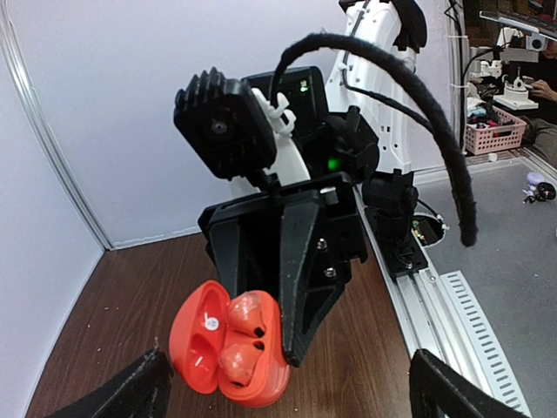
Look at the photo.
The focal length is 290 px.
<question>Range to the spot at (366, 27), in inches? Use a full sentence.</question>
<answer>The camera's distance to the spot at (366, 27) comes out to 11.6 in.</answer>
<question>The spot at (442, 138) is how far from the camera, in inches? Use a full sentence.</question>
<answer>From the lens, the spot at (442, 138) is about 3.2 in away.</answer>
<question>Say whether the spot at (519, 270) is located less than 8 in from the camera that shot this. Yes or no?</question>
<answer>No</answer>
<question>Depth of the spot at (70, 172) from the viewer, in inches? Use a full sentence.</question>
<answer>The camera sees the spot at (70, 172) at a depth of 26.0 in.</answer>
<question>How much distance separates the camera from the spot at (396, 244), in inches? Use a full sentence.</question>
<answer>From the look of it, the spot at (396, 244) is 19.2 in from the camera.</answer>
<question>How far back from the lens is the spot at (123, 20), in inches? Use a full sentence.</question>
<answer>Seen from the camera, the spot at (123, 20) lies at a depth of 18.2 in.</answer>
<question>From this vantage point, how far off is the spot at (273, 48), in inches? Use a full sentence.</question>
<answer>The distance between the lens and the spot at (273, 48) is 20.5 in.</answer>
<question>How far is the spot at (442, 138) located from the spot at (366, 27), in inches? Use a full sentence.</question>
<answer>Between the spot at (442, 138) and the spot at (366, 27), the distance is 11.8 in.</answer>
